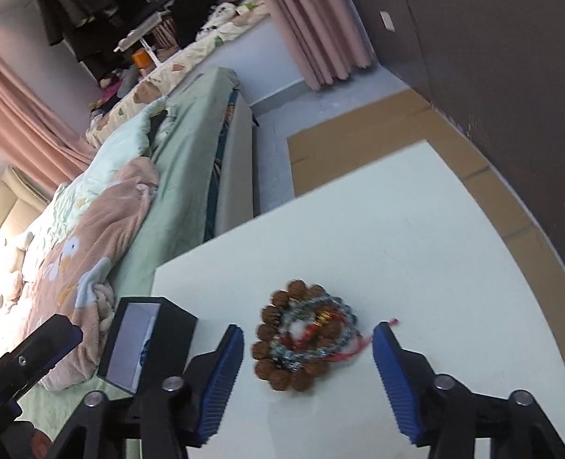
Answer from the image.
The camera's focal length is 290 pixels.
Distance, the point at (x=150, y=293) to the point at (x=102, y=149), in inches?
35 in
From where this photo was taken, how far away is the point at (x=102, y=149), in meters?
0.97 m
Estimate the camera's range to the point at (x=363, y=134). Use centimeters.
114 cm
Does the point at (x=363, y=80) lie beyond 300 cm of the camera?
No
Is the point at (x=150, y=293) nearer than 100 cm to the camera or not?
Yes
